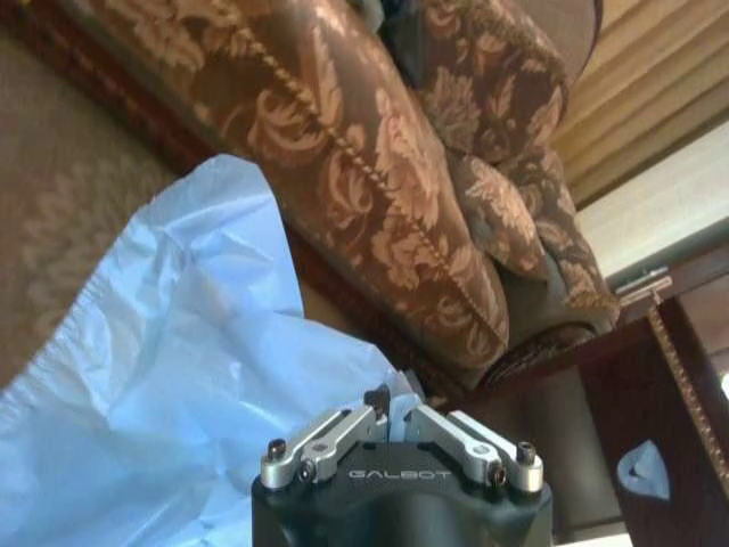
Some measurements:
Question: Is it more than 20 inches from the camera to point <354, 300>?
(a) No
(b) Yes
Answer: b

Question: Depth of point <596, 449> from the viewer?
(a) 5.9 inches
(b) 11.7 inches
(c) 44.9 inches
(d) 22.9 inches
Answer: d

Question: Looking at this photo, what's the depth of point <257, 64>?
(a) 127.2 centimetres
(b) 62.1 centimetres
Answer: b

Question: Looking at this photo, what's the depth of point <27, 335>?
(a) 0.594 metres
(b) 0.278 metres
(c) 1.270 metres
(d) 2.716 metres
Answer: a

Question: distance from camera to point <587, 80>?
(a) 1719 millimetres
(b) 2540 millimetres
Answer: b

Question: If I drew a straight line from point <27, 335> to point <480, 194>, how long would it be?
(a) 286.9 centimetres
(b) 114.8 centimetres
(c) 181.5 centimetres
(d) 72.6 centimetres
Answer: b

